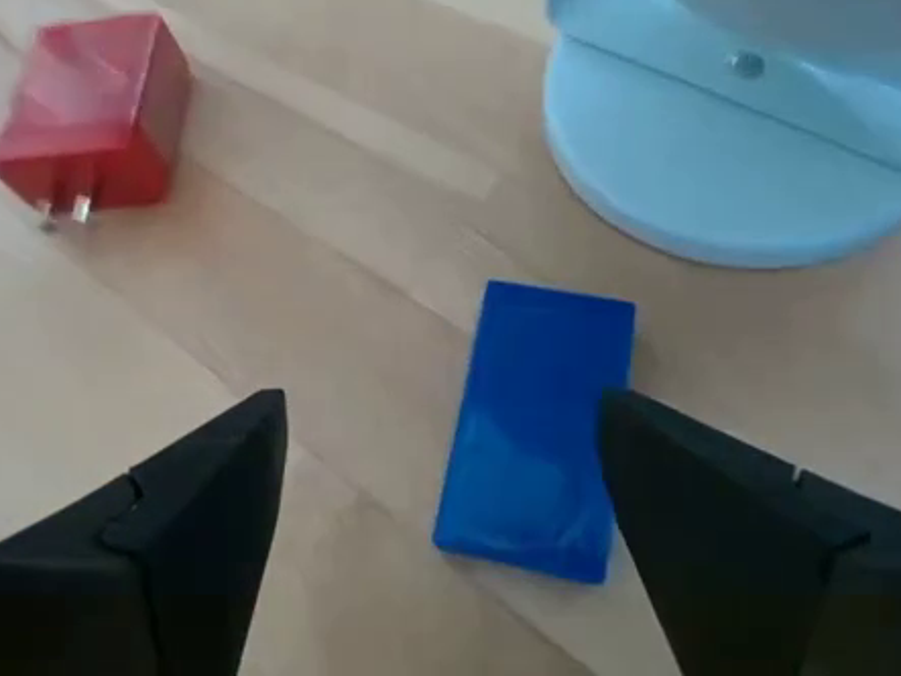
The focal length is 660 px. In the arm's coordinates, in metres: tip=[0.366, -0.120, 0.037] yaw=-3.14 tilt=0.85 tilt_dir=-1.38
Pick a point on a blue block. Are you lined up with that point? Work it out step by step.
Blue block: pixel (523, 516)
Going straight down, the gripper lands at: (472, 468)
Gap right in the image ≈ 0.010 m
Gap up in the image ≈ -0.010 m
Image right, in the arm's axes = (cos(yaw), sin(yaw)) = (cos(-3.14), sin(-3.14)) = (-1.000, -0.002)
Image up, in the arm's axes = (-sin(yaw), cos(yaw)) = (0.002, -1.000)
Move = gap right × image right + gap up × image up = 0.010 × (-1.000, -0.002) + (-0.010) × (0.002, -1.000) = (-0.010, 0.010) m
Target = tip + move = (0.366, -0.120) + (-0.010, 0.010) = (0.356, -0.110) m
Distance to move = √((-0.010)² + 0.010²) = 0.014 m
Lined up (within 0.02 m)? 0.014 < 0.02, so yes
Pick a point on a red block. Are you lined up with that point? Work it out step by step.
Red block: pixel (86, 147)
Going straight down, the gripper lands at: (472, 468)
Gap right in the image ≈ -0.103 m
Gap up in the image ≈ 0.091 m
Image right, in the arm's axes = (cos(yaw), sin(yaw)) = (cos(-3.14), sin(-3.14)) = (-1.000, -0.002)
Image up, in the arm's axes = (-sin(yaw), cos(yaw)) = (0.002, -1.000)
Move = gap right × image right + gap up × image up = -0.103 × (-1.000, -0.002) + 0.091 × (0.002, -1.000) = (0.103, -0.091) m
Target = tip + move = (0.366, -0.120) + (0.103, -0.091) = (0.469, -0.211) m
Distance to move = √(0.103² + (-0.091)²) = 0.137 m
Lined up (within 0.02 m)? 0.137 ≥ 0.02, so no
